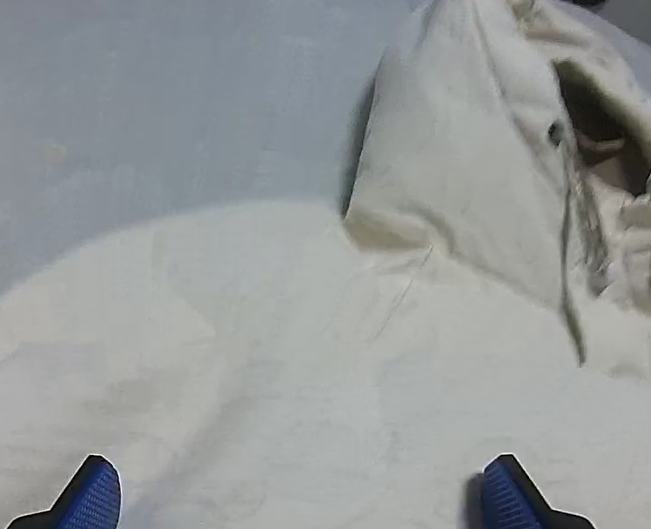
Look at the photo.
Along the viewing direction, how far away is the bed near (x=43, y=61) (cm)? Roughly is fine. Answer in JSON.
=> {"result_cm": 33}
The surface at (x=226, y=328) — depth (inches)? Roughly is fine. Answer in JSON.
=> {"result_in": 7}
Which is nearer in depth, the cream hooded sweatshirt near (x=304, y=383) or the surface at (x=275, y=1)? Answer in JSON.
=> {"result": "cream hooded sweatshirt near (x=304, y=383)"}
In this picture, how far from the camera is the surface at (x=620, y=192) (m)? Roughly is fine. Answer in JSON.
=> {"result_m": 0.27}
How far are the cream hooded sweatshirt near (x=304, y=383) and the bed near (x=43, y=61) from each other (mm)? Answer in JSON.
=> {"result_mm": 317}
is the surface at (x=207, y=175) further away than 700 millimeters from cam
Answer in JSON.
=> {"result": false}
